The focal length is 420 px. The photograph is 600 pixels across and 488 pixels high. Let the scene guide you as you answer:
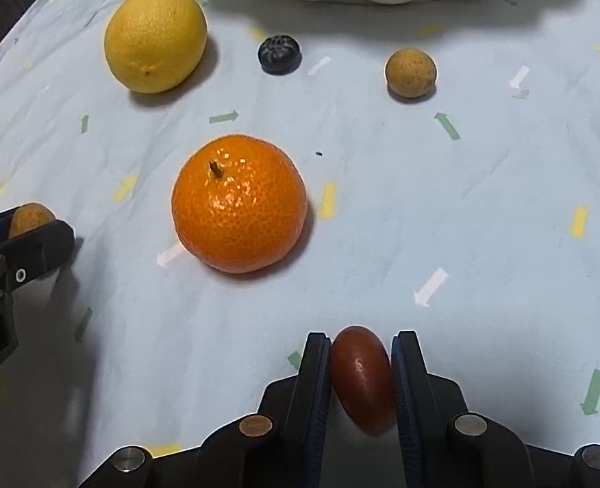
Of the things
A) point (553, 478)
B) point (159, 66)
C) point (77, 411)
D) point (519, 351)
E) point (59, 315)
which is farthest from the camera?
point (159, 66)

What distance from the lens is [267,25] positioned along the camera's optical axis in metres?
0.21

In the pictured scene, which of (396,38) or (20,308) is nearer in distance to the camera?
(20,308)

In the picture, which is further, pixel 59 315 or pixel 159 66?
pixel 159 66

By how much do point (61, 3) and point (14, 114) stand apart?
14.4 cm

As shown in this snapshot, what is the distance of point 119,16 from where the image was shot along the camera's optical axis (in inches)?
6.82

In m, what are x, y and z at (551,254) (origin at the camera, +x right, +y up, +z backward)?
(0.088, -0.004, -0.130)

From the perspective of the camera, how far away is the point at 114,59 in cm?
17.7

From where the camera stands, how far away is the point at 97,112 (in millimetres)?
212

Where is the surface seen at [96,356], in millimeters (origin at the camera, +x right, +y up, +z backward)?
(-81, -44, -149)

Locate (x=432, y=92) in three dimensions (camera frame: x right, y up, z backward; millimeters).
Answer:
(57, 67, -172)

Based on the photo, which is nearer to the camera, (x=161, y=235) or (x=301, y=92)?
(x=161, y=235)

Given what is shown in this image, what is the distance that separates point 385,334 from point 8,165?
235mm

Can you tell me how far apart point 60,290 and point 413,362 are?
0.15 meters

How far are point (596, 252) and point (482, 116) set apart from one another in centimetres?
7.5

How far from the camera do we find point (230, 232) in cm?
13.0

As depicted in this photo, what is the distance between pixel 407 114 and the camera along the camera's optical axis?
0.556 feet

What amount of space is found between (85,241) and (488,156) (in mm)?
175

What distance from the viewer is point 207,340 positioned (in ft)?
0.47

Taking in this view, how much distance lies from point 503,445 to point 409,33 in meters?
0.20

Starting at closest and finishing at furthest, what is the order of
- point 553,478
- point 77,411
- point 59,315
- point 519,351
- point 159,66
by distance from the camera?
1. point 553,478
2. point 519,351
3. point 77,411
4. point 59,315
5. point 159,66

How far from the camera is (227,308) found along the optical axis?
14.7 cm

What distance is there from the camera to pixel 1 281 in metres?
0.12
